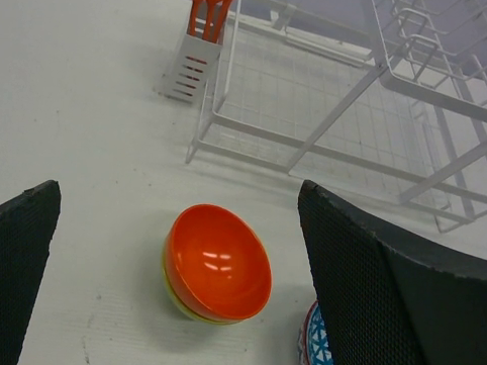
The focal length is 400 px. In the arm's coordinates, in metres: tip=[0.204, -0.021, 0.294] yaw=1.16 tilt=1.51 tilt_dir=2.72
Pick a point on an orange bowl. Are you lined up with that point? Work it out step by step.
Orange bowl: pixel (217, 269)
Where the gripper would land if lowered vertically: (101, 353)
Offset right in the image: about 0.102 m
Offset up in the image: about 0.075 m
Image right, in the arm's axes = (cos(yaw), sin(yaw)) = (cos(1.16), sin(1.16)) = (0.399, 0.917)
Image up, in the arm's axes = (-sin(yaw), cos(yaw)) = (-0.917, 0.399)
Move = offset right * image right + offset up * image up = 0.102 * (0.399, 0.917) + 0.075 * (-0.917, 0.399) = (-0.028, 0.123) m
Target = tip + move = (0.204, -0.021) + (-0.028, 0.123) = (0.176, 0.102) m
Distance to move = sqrt((-0.028)^2 + 0.123^2) = 0.126 m
Lined up (within 0.02 m)? 0.126 >= 0.02, so no
